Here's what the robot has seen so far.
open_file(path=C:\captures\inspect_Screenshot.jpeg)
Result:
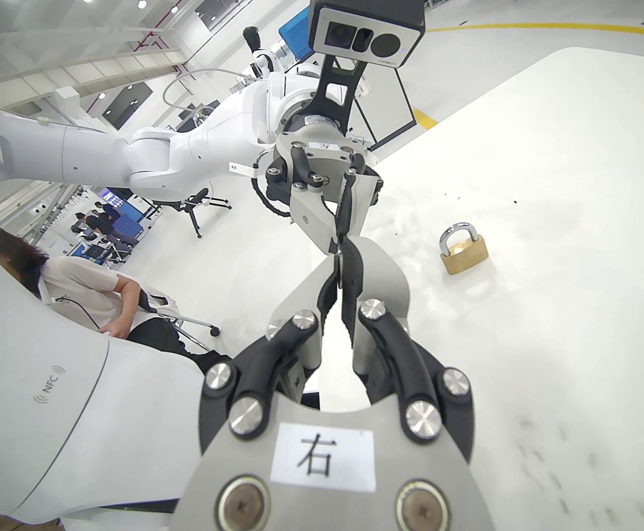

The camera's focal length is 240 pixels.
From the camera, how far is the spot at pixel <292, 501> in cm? 4.4 cm
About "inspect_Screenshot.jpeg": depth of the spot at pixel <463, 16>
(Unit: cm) 310.1 cm
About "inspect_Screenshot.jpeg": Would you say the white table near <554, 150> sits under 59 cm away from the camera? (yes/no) yes
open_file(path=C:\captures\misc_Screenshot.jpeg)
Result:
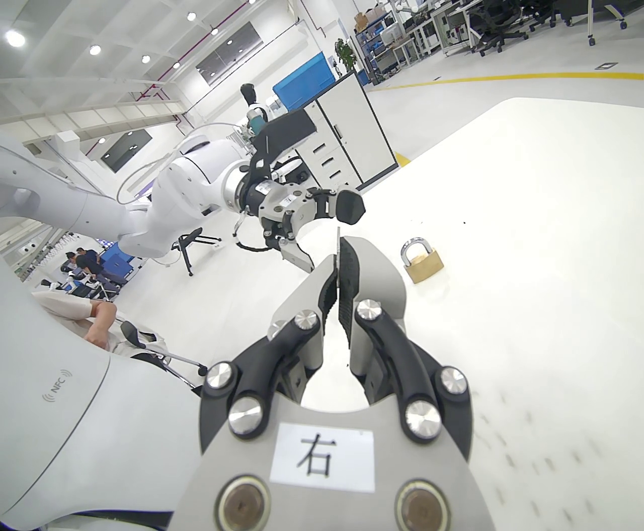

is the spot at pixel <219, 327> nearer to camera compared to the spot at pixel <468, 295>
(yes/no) no
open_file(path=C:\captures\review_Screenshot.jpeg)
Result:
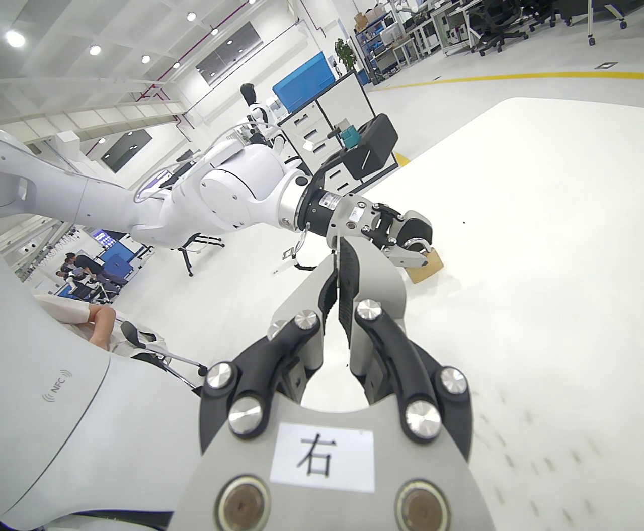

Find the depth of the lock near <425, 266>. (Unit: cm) 29.8 cm
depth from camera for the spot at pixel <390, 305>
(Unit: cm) 10.0 cm
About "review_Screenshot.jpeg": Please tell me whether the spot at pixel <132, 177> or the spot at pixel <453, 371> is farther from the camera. the spot at pixel <132, 177>
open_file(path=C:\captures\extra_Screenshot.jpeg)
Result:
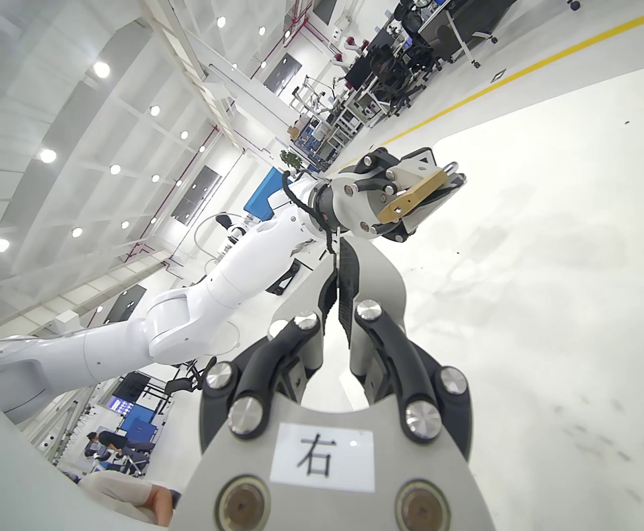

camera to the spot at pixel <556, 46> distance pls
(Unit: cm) 145.8 cm
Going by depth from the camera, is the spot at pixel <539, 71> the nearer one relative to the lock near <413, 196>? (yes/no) no
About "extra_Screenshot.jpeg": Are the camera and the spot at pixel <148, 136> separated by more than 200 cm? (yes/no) yes
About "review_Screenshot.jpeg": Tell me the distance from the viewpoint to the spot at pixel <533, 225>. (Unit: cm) 26.8 cm
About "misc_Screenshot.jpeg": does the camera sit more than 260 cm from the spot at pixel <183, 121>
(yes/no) yes
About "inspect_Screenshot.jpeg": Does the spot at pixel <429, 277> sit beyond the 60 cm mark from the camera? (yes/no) no
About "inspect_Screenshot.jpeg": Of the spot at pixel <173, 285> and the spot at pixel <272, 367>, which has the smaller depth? the spot at pixel <272, 367>
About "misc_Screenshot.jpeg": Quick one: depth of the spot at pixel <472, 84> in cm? 258.5 cm
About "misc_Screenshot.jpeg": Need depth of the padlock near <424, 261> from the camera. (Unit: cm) 29.6 cm
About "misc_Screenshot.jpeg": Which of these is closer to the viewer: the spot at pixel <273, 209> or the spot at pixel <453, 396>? the spot at pixel <453, 396>
